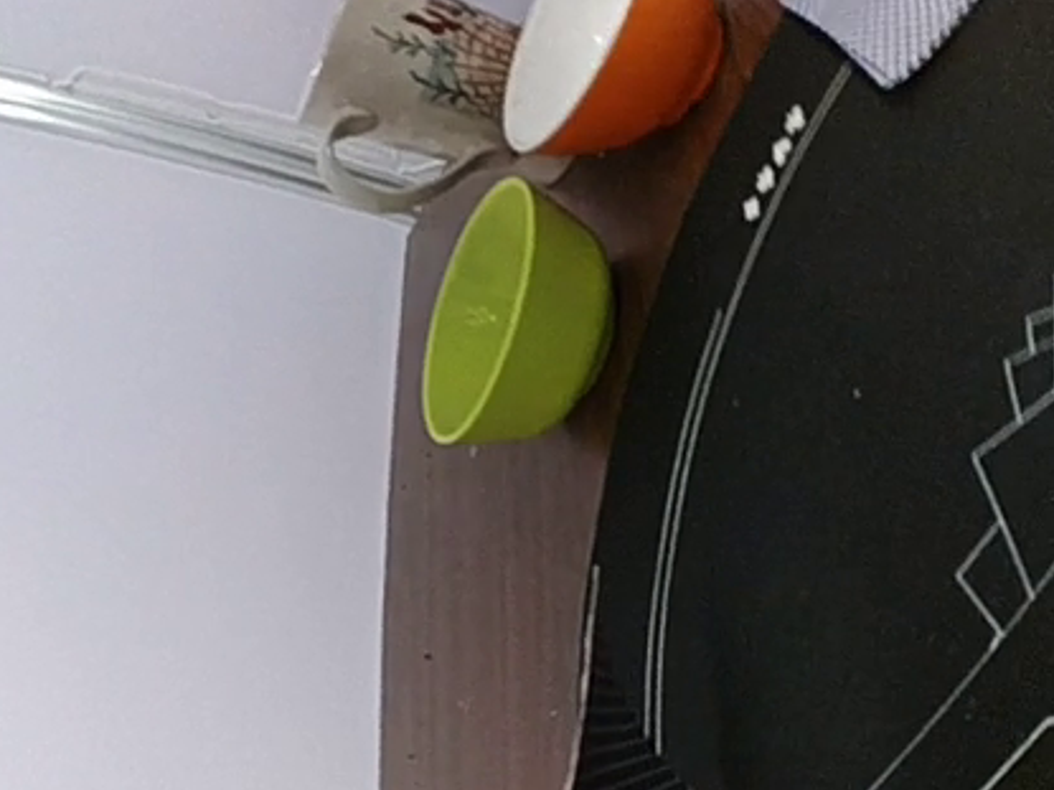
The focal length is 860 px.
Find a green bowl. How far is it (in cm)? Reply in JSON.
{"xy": [516, 349], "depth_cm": 30.1}
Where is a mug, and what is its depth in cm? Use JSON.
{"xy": [410, 74], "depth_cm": 36.8}
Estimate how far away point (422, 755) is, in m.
0.44
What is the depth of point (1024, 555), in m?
0.15
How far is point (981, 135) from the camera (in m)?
0.18
